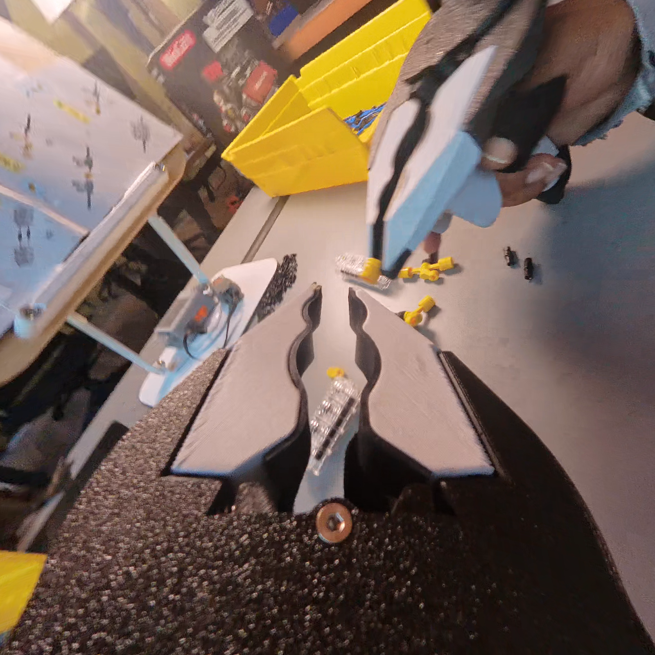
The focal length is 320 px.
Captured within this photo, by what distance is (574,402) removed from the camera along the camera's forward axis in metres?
0.155

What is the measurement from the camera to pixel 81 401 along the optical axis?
8.039 ft

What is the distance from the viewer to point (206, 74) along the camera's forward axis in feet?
1.747

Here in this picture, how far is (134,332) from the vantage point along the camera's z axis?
2728 mm

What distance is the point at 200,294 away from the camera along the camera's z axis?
16.41 inches

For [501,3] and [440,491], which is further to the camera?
[501,3]

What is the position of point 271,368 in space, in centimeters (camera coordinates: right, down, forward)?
(-1.6, 1.1, 9.1)

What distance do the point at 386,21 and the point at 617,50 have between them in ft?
1.235

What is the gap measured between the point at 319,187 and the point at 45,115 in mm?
302

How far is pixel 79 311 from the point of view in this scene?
410.9 cm

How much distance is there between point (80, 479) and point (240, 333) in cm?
27.6

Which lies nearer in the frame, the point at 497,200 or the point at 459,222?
the point at 497,200

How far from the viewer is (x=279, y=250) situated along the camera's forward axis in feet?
1.467

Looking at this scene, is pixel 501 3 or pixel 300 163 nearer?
pixel 501 3

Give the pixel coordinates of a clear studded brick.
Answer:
(357, 266)

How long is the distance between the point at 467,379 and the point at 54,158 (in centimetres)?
39.4

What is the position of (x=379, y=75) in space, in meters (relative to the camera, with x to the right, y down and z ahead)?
(0.078, -0.376, 0.460)

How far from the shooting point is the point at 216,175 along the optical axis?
2081 millimetres
